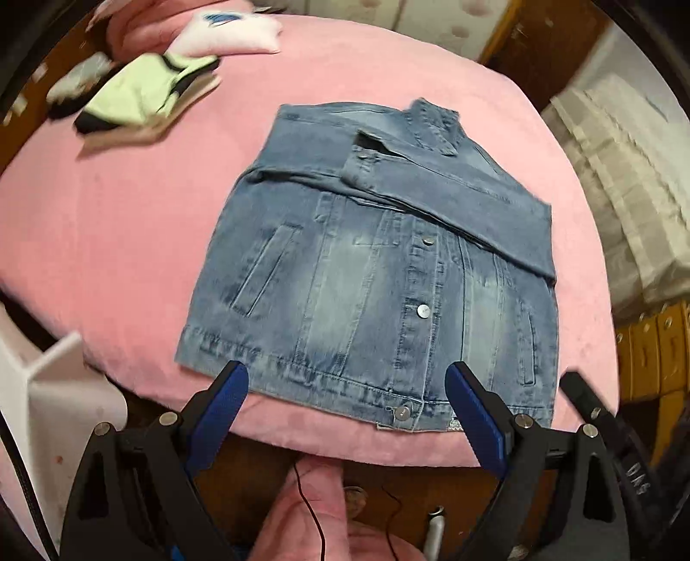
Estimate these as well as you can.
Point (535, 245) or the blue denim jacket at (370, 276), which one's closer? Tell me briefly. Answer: The blue denim jacket at (370, 276) is closer.
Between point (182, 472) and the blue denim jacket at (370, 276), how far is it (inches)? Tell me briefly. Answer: It comes to 11.3 inches.
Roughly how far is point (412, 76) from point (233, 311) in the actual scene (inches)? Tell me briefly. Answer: I get 31.8 inches.
